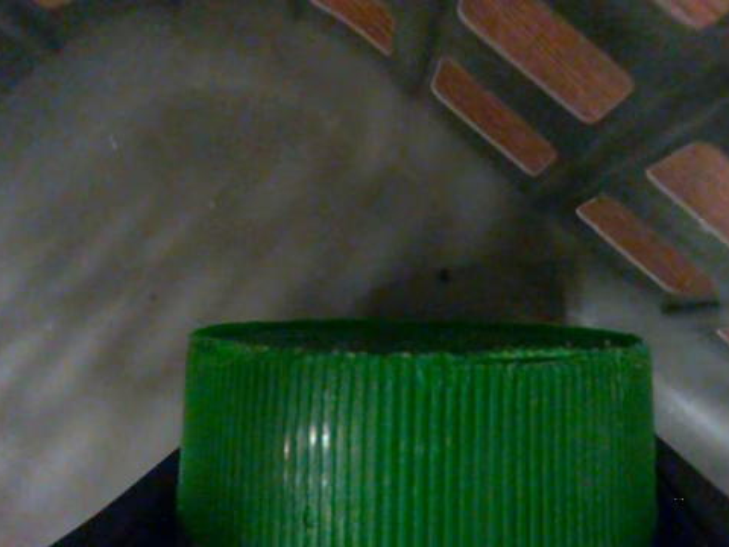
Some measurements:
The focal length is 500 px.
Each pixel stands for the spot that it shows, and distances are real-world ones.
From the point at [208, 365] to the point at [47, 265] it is 70mm.
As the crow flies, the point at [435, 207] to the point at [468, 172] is 11mm.
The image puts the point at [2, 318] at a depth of 113mm.
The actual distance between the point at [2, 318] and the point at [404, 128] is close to 97mm.
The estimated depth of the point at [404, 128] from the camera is 105mm.
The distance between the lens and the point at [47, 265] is 113mm.
